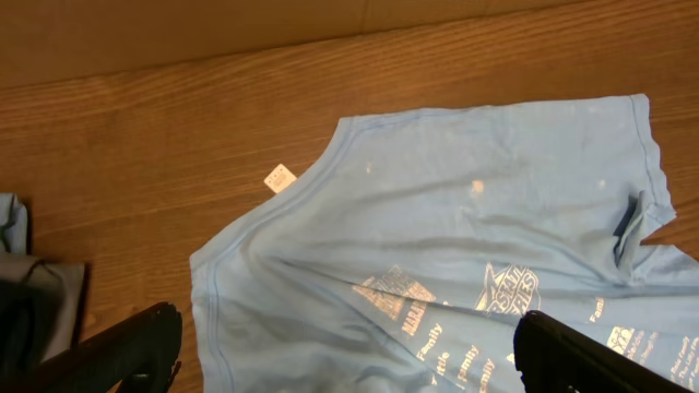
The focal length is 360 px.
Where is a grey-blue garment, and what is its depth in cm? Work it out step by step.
Location: (466, 216)
Opposite edges: (198, 250), (639, 242)
Apparent span = sqrt((639 - 198)^2 + (250 - 242)^2) = 441 px
Physical span ≈ 44.5 cm
Distance = focal length * physical span / apparent span = 360 * 44.5 / 441 = 36.3 cm
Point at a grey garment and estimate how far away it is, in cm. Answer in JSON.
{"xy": [13, 211], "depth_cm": 33.6}
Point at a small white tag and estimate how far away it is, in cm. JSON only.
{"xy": [280, 179], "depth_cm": 37.3}
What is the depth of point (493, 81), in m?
0.405
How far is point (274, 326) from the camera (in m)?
0.342
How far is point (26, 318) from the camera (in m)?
0.275
